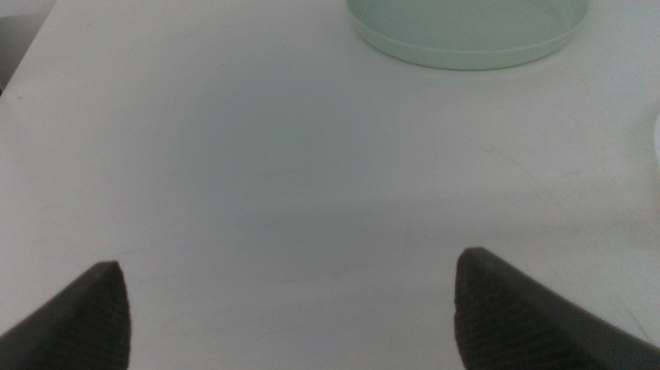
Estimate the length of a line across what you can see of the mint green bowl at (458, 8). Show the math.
Physical size ≈ 17.9 cm
Edge pixels: (349, 10), (586, 10)
Apparent size = 586 - 349 = 237 px
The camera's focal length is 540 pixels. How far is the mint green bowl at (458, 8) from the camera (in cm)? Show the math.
Depth = focal length * physical size / apparent size = 540 * 17.9 / 237 = 40.8 cm
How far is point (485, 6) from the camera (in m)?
0.451
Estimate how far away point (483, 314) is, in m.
0.104
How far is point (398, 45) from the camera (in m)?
0.393
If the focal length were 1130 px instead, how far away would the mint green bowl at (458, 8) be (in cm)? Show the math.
Depth = focal length * physical size / apparent size = 1130 * 17.9 / 237 = 85.3 cm
